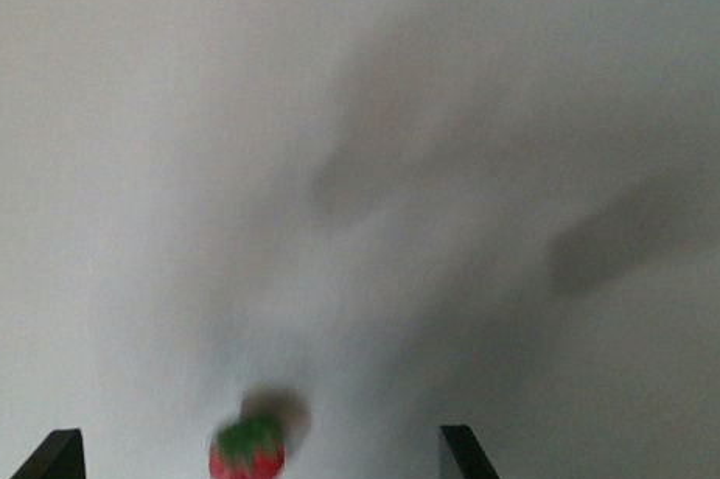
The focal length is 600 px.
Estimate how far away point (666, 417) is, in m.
0.189
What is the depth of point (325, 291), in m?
0.220
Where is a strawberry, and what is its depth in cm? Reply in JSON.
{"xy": [248, 448], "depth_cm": 24.1}
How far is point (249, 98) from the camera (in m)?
0.201
